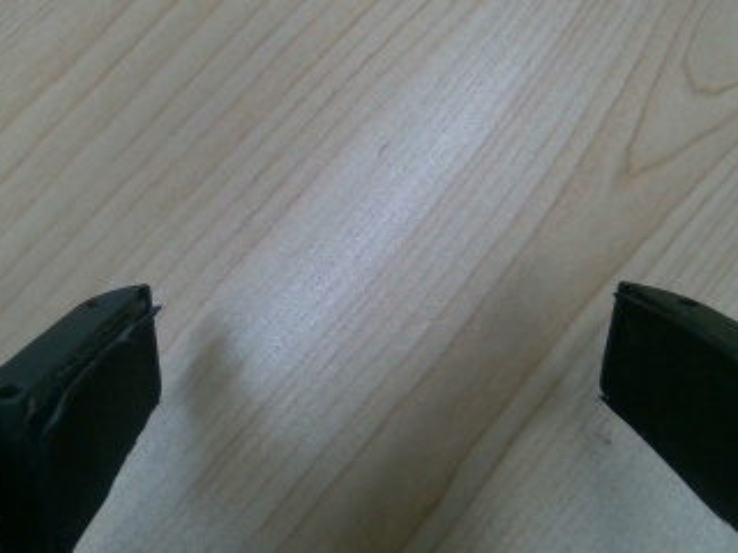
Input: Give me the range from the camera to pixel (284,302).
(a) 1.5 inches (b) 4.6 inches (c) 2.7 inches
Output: (b) 4.6 inches
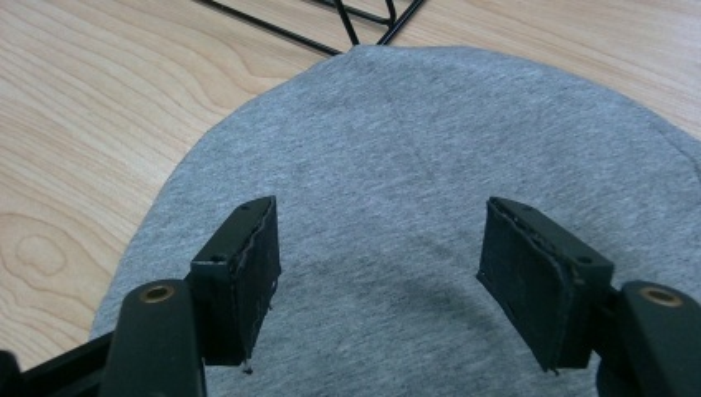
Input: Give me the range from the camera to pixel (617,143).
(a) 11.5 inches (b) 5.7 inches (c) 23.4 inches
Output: (b) 5.7 inches
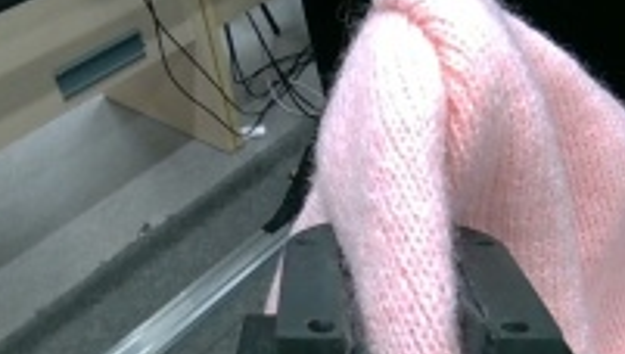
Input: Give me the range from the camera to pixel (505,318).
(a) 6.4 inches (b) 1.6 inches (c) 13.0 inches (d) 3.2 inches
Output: (d) 3.2 inches
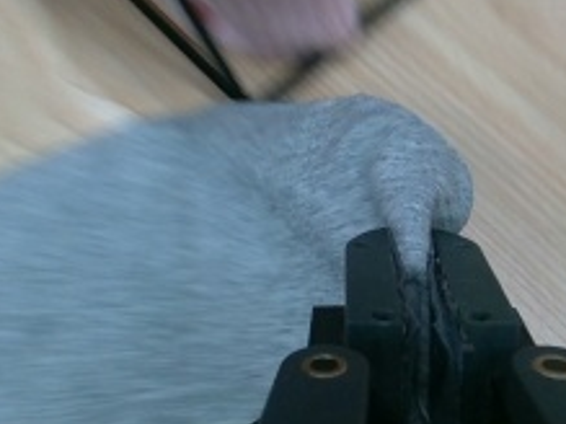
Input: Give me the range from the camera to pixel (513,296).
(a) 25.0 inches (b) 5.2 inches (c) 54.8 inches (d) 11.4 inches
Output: (b) 5.2 inches
